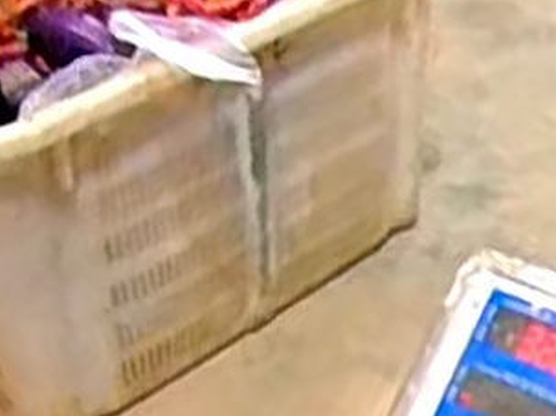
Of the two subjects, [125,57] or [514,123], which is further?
[514,123]

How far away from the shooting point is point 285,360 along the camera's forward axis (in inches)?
50.93

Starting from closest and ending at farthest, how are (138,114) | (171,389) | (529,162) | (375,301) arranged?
(138,114) < (171,389) < (375,301) < (529,162)

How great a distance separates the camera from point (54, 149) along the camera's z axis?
1.075 meters

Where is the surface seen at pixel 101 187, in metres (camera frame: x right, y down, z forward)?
(-0.152, -0.017, 1.125)

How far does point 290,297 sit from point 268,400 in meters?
0.155

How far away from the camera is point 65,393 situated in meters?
1.180

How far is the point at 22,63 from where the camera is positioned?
1.242 meters

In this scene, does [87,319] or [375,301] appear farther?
[375,301]

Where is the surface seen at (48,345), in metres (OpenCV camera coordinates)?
(-0.204, 0.122, 1.147)

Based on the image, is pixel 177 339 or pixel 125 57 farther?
pixel 177 339

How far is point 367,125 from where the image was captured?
137.1 centimetres

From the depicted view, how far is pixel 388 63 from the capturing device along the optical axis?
136.7cm

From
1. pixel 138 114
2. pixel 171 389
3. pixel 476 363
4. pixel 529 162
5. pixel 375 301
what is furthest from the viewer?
pixel 529 162

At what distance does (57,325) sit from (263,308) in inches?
10.38

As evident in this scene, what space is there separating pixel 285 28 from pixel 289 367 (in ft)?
1.084

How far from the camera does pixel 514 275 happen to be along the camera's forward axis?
69.8cm

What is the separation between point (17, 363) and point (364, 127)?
451 millimetres

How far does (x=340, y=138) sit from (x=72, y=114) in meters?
0.354

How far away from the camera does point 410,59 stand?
1.393 meters

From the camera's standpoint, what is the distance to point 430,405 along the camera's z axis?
70.0 centimetres

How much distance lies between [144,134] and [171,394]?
261 millimetres

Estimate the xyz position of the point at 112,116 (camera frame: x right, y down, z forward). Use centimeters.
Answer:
(-14.0, -7.8, 111.1)
